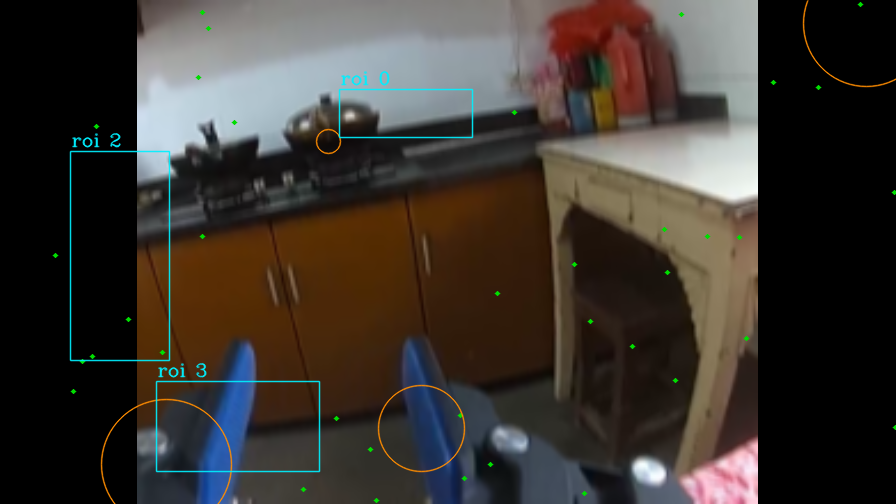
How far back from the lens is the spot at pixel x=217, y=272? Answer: 116.0 cm
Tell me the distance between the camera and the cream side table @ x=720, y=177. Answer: 65.4 cm
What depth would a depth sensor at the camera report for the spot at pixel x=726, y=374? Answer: 62.8 cm
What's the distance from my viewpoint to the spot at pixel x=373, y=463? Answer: 123.0 cm
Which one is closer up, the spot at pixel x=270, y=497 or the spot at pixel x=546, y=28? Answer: The spot at pixel x=270, y=497
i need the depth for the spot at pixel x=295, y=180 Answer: 131.0 cm
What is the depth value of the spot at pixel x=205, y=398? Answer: 8.5 cm
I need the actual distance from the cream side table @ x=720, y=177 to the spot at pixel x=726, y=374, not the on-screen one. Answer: 29.1 cm
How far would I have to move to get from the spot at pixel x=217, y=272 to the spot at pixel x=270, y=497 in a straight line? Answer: 63.1 cm
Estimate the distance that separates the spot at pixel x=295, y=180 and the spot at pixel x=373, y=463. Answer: 83.5 cm
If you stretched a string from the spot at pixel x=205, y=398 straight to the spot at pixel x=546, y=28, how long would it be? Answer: 189.3 cm
